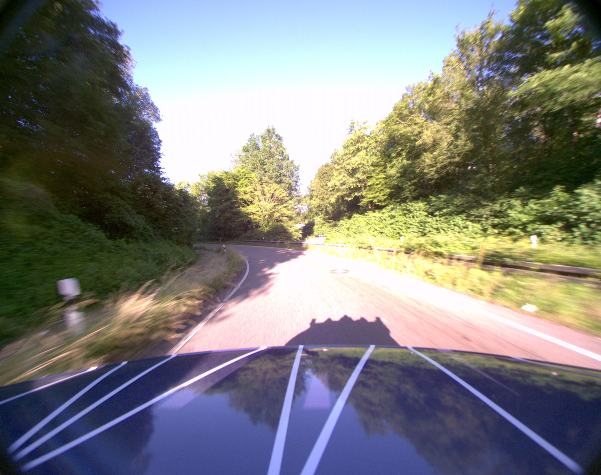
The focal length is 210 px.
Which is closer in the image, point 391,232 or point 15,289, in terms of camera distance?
point 15,289

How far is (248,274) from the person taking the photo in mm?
9981

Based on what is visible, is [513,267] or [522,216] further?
[522,216]

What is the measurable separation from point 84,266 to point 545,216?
77.2 ft

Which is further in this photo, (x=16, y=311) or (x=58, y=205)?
(x=58, y=205)

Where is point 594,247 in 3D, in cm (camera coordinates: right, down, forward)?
(1525, 40, 1097)

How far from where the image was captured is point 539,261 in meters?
4.30

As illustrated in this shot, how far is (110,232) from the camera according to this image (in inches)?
605

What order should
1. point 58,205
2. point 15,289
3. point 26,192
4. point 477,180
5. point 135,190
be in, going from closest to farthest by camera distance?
point 15,289 → point 26,192 → point 58,205 → point 135,190 → point 477,180

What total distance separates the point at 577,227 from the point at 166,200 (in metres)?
28.4

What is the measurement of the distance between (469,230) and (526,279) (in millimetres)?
17931

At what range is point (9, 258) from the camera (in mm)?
6036

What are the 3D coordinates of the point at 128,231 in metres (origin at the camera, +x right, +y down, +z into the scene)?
(-11.07, -0.51, 13.50)

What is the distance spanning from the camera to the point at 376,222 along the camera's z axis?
32371 mm

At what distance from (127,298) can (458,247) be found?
34.1 feet

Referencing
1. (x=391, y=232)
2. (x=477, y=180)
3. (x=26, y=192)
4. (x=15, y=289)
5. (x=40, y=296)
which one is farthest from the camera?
(x=391, y=232)

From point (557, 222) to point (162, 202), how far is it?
90.8 ft

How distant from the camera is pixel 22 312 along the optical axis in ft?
14.6

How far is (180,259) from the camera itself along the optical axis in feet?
42.8

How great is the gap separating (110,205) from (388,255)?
55.3 feet

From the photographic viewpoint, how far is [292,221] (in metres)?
42.8

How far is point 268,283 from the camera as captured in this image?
787 centimetres

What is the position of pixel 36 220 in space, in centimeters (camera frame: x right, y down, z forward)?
(-954, -71, 759)
